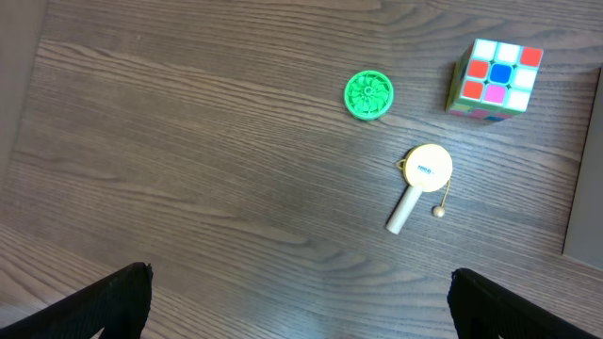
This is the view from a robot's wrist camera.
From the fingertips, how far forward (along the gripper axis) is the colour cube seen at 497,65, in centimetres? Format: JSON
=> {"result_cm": 21.1}
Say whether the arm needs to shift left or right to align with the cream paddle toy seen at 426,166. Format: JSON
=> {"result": "right"}
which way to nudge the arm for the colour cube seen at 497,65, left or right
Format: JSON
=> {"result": "right"}
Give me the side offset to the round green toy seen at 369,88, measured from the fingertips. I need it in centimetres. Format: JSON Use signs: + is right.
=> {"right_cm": 7.1}
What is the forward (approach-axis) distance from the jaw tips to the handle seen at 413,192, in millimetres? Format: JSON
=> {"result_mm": 206}
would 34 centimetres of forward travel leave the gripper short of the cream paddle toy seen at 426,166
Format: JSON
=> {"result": false}
